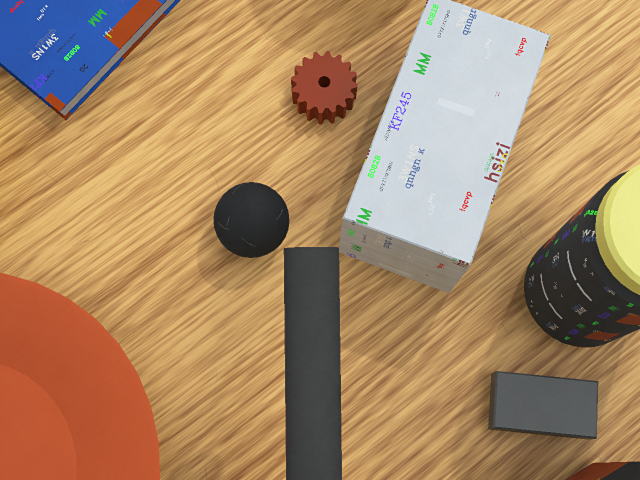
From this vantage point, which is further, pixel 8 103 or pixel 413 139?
pixel 8 103

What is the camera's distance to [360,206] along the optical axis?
1.466 feet

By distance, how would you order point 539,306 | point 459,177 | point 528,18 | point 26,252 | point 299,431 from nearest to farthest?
point 299,431 < point 459,177 < point 539,306 < point 26,252 < point 528,18

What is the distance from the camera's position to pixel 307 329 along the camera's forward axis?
1.196ft

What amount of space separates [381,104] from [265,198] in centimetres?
9.8

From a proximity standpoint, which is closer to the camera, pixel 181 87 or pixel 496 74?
pixel 496 74

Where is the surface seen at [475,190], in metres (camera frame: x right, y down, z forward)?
(0.074, -0.023, 0.449)

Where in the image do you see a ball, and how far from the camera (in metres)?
(251, 220), 0.479 metres

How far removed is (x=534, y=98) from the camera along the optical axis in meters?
0.537

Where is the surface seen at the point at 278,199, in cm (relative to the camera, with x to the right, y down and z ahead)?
(-2.1, -2.1, 49.0)

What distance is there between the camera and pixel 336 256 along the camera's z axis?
372mm

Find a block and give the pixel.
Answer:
[543,405]

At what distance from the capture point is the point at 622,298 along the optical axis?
1.269 ft

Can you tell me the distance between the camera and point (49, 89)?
521 mm

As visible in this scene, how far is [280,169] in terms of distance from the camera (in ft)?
1.726

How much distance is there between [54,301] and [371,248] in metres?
0.165

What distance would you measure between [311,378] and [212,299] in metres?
0.156

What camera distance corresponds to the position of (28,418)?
1.604ft

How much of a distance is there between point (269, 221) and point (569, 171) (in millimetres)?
173
